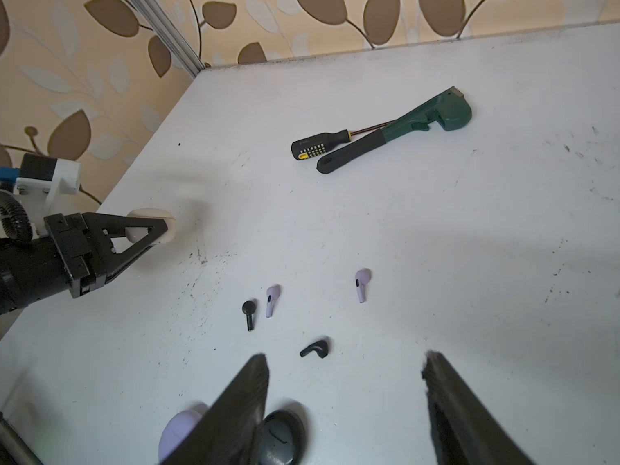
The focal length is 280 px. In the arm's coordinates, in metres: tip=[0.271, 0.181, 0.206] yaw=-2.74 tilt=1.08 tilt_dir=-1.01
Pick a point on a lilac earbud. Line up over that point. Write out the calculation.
Lilac earbud: at (364, 274)
Spot straight below the gripper: (407, 393)
Error right in the picture ≈ -0.033 m
Error up in the picture ≈ 0.107 m
Picture right, in the arm's axes = (cos(yaw), sin(yaw)) = (cos(-2.74), sin(-2.74)) = (-0.920, -0.391)
Picture up, in the arm's axes = (-sin(yaw), cos(yaw)) = (0.391, -0.920)
Move = error right × picture right + error up × picture up = -0.033 × (-0.920, -0.391) + 0.107 × (0.391, -0.920) = (0.072, -0.086) m
Goal = tip + move = (0.271, 0.181) + (0.072, -0.086) = (0.343, 0.095) m
Length of the move = √(0.072² + (-0.086)²) = 0.112 m
Lined up before the move (within 0.02 m)? 0.112 ≥ 0.02, so no
